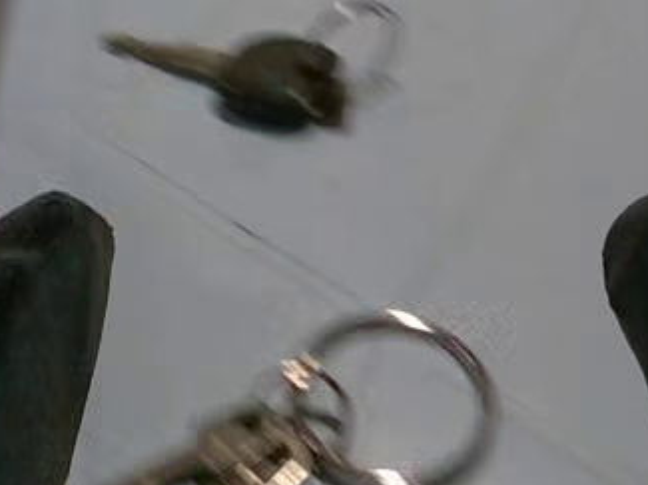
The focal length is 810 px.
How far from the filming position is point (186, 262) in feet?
0.64

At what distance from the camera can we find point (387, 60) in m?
0.25

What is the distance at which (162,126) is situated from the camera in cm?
23.0

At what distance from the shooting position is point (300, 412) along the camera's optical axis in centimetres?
16.8

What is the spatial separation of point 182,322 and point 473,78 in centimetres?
12.0

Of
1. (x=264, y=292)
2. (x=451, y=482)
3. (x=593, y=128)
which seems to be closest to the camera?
(x=451, y=482)

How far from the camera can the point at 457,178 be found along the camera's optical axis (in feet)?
0.70

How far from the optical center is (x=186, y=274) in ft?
0.63

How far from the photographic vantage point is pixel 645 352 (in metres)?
0.10

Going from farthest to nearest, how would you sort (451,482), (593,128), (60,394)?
1. (593,128)
2. (451,482)
3. (60,394)

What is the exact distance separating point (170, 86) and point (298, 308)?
0.09 metres

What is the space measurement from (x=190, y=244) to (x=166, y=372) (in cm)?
3.7

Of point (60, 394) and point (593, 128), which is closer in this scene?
point (60, 394)

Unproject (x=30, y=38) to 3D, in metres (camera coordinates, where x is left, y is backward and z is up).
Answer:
(0.096, -0.261, 0.067)

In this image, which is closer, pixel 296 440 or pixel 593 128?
pixel 296 440

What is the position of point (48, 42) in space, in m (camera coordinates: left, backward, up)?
(0.090, -0.259, 0.065)

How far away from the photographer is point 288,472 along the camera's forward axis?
0.16 m

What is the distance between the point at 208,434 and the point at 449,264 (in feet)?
0.23

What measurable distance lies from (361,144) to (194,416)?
0.304ft

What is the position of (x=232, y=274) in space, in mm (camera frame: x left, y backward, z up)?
(22, -193, -7)

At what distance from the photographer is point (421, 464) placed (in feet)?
0.53

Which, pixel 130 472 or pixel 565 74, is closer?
pixel 130 472
